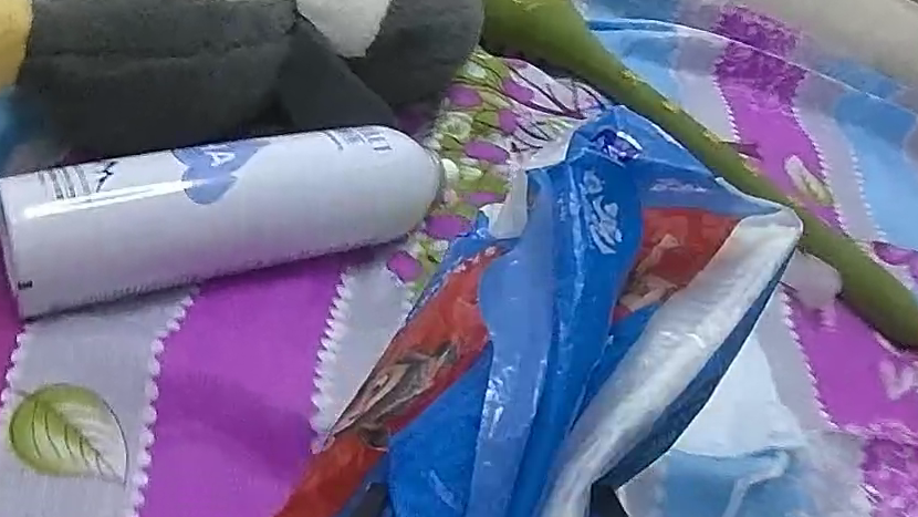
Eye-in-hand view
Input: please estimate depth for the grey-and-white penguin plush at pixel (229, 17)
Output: The camera is 37.2 cm from the grey-and-white penguin plush at pixel (229, 17).
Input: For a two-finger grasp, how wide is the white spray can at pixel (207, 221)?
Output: 5.8 cm
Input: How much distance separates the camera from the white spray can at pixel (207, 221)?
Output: Its depth is about 33.3 cm.
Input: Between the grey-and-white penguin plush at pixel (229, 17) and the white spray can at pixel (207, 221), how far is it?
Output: They're about 11.3 cm apart.
